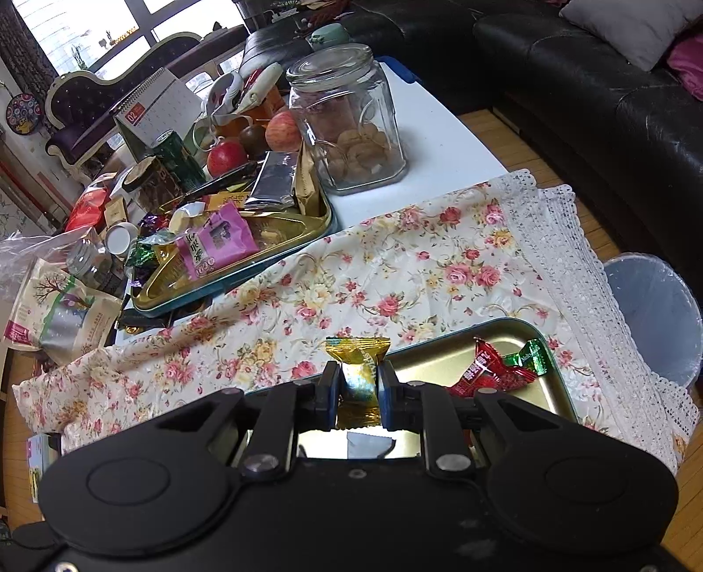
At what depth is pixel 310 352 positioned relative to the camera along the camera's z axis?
1.108 ft

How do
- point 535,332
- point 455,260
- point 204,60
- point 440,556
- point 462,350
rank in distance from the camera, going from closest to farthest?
point 440,556 → point 535,332 → point 462,350 → point 455,260 → point 204,60

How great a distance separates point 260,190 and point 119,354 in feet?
0.99

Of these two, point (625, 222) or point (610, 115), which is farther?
point (625, 222)

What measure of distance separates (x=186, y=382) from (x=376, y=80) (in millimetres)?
432

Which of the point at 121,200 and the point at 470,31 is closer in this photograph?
the point at 121,200

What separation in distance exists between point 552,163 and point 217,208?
0.85 meters

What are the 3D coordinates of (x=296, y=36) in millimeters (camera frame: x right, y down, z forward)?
(-226, -896, 896)

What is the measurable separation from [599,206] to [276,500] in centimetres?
82.7

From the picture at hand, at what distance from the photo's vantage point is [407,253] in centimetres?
37.1

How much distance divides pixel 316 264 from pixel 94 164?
277.8 centimetres

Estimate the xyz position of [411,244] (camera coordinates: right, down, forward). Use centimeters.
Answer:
(5.9, -5.1, 37.1)

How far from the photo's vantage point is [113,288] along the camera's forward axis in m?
0.46

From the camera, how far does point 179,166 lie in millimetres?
506

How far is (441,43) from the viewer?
0.73m

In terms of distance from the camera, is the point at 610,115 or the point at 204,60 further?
the point at 204,60

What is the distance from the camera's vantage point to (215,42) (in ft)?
4.98

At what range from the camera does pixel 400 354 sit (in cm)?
28.9

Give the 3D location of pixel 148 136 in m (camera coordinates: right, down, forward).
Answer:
(-0.407, -0.293, 0.484)

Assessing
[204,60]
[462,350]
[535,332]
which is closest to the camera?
[535,332]

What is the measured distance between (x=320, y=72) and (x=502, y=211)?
0.27 m

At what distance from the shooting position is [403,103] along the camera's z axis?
0.56 metres

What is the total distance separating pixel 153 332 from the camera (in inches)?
15.34
